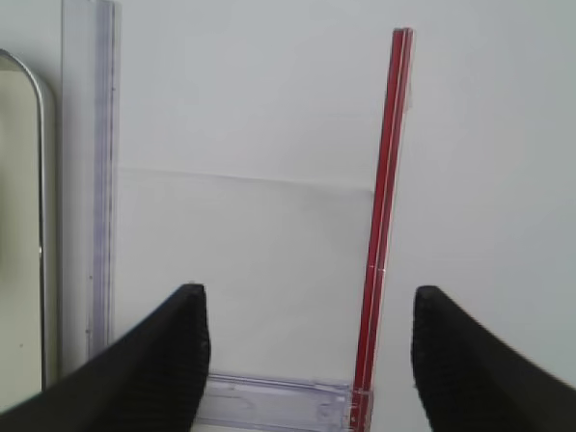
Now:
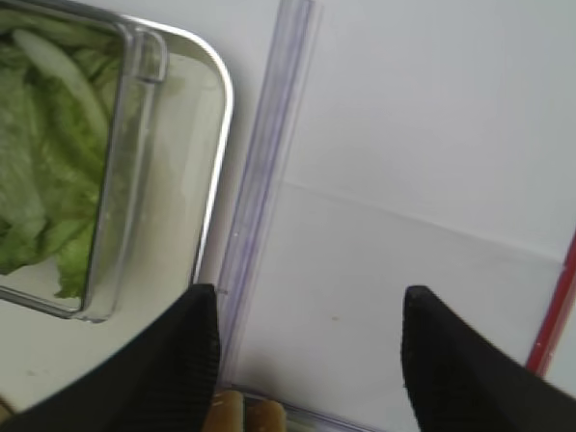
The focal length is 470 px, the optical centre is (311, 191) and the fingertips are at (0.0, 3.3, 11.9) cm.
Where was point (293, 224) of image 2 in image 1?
[136, 203]
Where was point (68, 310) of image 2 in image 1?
out of view
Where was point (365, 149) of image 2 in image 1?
[185, 124]
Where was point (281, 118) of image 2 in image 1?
[106, 108]
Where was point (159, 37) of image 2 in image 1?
out of view
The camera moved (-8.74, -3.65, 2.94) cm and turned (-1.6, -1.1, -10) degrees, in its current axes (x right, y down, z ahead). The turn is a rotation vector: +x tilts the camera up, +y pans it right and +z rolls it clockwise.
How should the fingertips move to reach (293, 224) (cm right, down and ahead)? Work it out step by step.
Same point in image 1: (136, 203)
Lens distortion: small
Corrected for the turn = (136, 203) rotated by (1.6, 1.1, 10) degrees = (148, 160)
Parallax in x = 148 - 293 = -145 px
Pixels from centre = 148 - 311 = -163 px
Depth = (focal length * move right - pixels from centre * move ahead) / parallax = (470 * (-8.74) - (-163) * 2.94) / (-145) = (-4107.8 - (-479.22)) / (-145) = -3628.58 / (-145) = 25.0 cm
Right of the camera = (x - centre x) * depth / focal length = (293 - 311) * 25.0 / 470 = -1.0 cm
Down from the camera = (y - centre y) * depth / focal length = (224 - 191) * 25.0 / 470 = 1.8 cm
Offset = (right, down, depth) - fingertips = (-1.0, 1.8, 25.0) - (0.0, 3.3, 11.9) = (-1.0, -1.5, 13.1) cm
If I closed now, would that point be between the fingertips? no
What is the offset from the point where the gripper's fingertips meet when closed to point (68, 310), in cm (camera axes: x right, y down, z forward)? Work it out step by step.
Same point in image 1: out of view, so can't triangulate
Estimated depth: about 22.4 cm
Right of the camera = (x - centre x) * depth / focal length = (68 - 311) * 22.4 / 470 = -11.6 cm
Down from the camera = (y - centre y) * depth / focal length = (310 - 191) * 22.4 / 470 = 5.7 cm
Offset = (right, down, depth) - fingertips = (-11.6, 5.7, 22.4) - (0.0, 3.3, 11.9) = (-11.6, 2.4, 10.5) cm
If I closed now, would that point be between the fingertips? no
